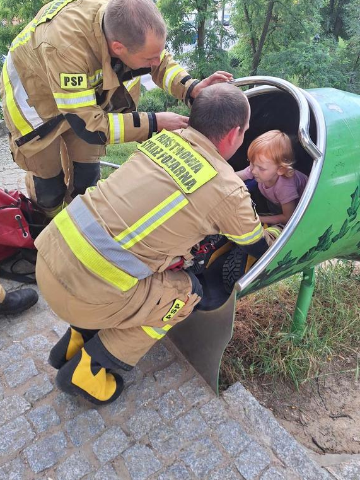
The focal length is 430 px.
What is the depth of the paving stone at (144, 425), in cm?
199.8
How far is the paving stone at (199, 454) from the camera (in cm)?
186.9
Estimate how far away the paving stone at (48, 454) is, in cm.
184.1
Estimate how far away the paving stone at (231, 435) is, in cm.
195.3
